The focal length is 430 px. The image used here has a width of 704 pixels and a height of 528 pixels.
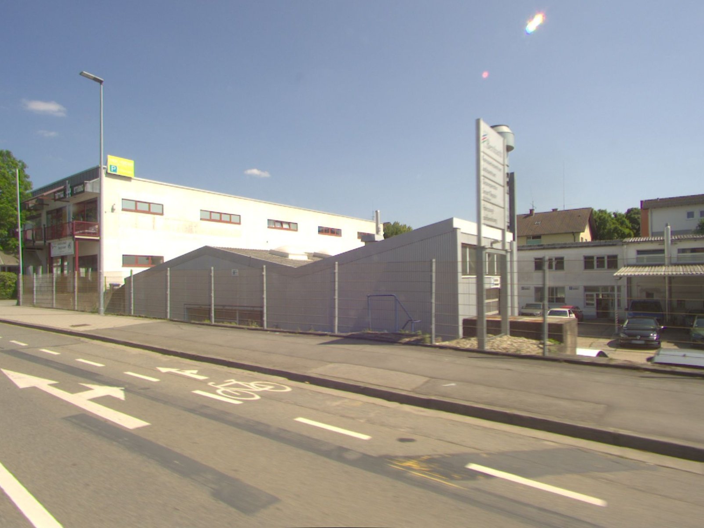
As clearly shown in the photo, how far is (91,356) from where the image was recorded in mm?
8799

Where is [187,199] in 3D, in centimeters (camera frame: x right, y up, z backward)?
(-1373, 515, -3571)

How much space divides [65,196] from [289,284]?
935 inches

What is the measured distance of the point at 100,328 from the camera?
1239cm

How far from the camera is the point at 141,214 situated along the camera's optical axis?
32.4 meters

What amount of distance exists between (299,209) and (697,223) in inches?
1924

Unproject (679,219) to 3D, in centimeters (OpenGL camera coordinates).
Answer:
(4114, 533, -5584)

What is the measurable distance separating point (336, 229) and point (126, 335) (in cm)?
4162

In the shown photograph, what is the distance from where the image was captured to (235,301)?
20077 mm

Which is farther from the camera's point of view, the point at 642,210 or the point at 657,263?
the point at 642,210

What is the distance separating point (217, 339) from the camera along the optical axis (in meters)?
10.2

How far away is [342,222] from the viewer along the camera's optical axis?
5292 centimetres

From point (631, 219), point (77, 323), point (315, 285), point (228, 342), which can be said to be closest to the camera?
point (228, 342)

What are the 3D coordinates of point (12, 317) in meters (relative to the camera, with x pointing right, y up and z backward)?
(-12.83, -1.95, -15.84)

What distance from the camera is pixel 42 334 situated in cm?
1205

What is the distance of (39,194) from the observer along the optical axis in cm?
3723

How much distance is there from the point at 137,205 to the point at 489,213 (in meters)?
30.2

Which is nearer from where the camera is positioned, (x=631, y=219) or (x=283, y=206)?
(x=283, y=206)

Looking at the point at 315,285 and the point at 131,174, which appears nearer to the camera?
the point at 315,285

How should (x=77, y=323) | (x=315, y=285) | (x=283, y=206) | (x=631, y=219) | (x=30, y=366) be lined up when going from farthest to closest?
(x=631, y=219)
(x=283, y=206)
(x=315, y=285)
(x=77, y=323)
(x=30, y=366)

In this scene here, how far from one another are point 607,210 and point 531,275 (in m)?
42.6

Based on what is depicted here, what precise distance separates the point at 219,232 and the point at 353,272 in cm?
2524

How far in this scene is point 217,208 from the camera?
38059 mm
